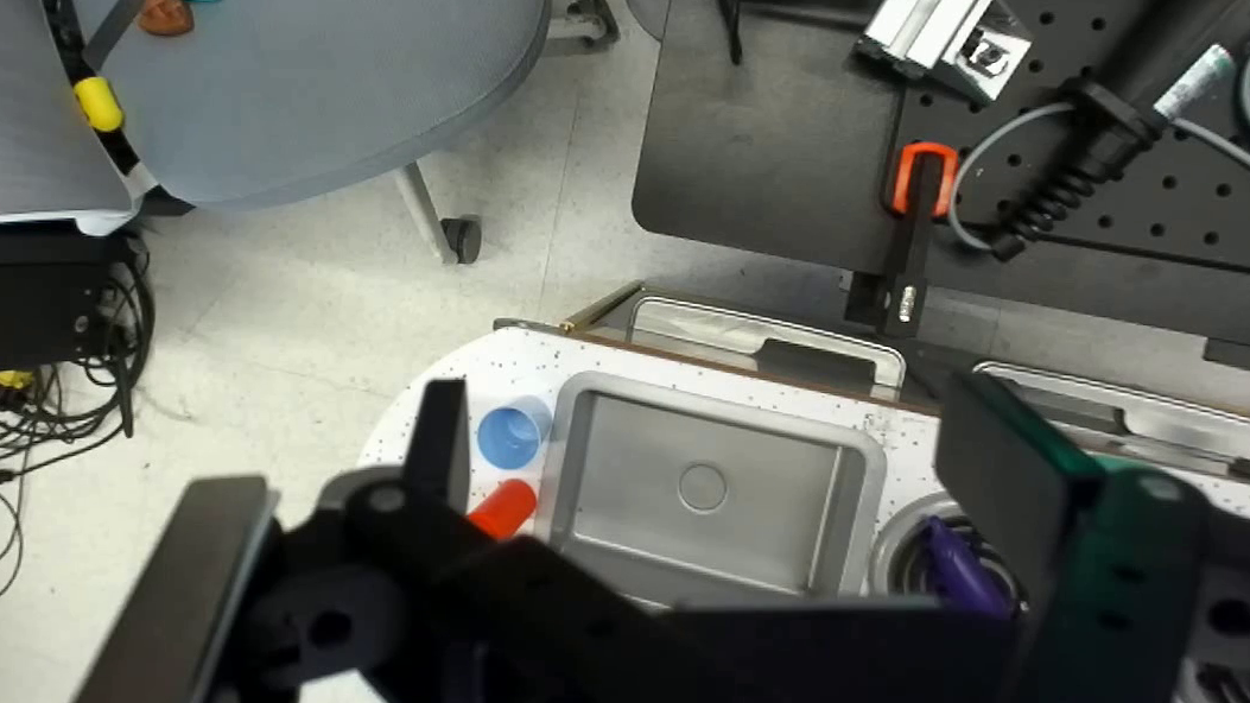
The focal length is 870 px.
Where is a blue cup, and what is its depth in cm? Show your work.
Location: (513, 426)
Edge pixels: (487, 414), (538, 448)
Span in the image = √((538 - 487)² + (448 - 414)²) = 61 px
Real span ≈ 4.6 cm
Depth = focal length · real span / span in the image = 870 · 4.6 / 61 = 65.6 cm
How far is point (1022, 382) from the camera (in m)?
0.729
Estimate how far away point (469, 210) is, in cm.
128.2
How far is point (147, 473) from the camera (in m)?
1.465
